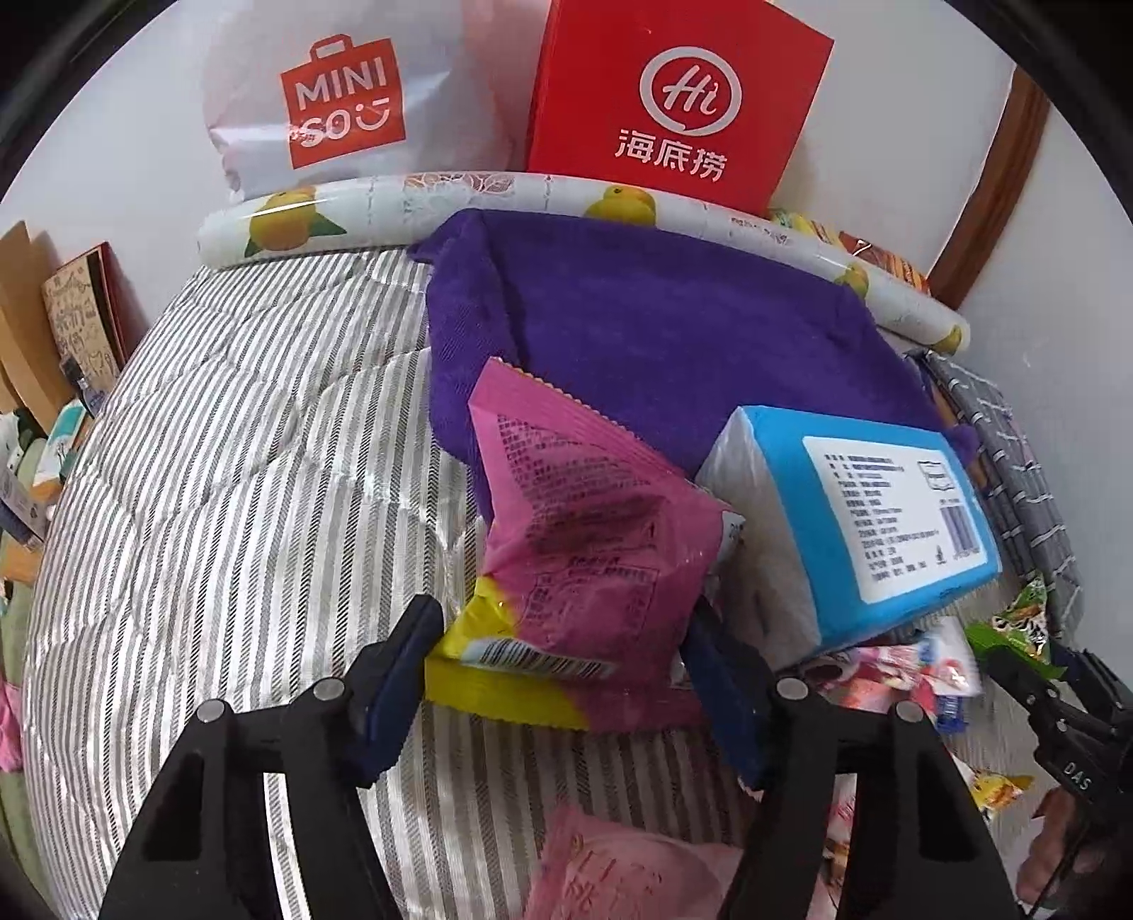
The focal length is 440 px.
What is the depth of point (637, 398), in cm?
21.1
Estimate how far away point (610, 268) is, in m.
0.276
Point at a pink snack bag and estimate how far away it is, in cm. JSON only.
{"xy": [603, 544], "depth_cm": 10.6}
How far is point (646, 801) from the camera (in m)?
0.116
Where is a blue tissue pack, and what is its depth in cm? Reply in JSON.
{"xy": [867, 529], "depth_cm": 12.0}
